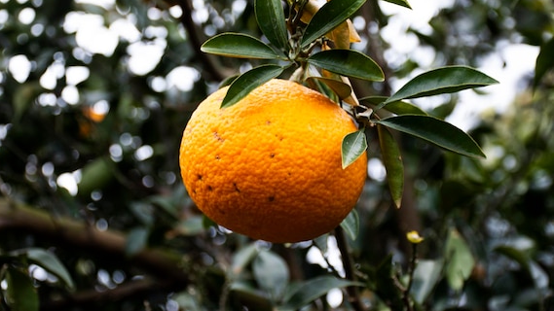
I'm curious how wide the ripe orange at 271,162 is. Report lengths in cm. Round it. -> 8 centimeters.
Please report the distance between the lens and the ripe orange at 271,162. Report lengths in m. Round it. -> 0.41 meters.
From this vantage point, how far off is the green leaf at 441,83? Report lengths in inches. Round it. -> 17 inches.
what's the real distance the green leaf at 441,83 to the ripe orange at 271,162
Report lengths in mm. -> 85 millimeters.
